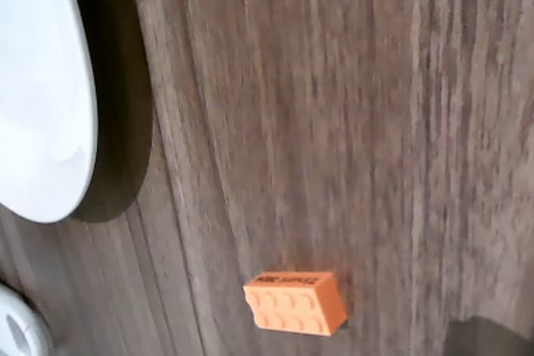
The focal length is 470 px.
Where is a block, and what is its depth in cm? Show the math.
Pixel: (295, 302)
Opposite edges: (294, 272), (294, 332)
Span in the image = 332 - 272 = 60 px
Actual span: about 2.0 cm
Depth = focal length * actual span / span in the image = 470 * 2.0 / 60 = 15.7 cm
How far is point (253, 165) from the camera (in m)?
0.161
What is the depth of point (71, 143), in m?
0.200
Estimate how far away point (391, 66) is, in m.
0.117
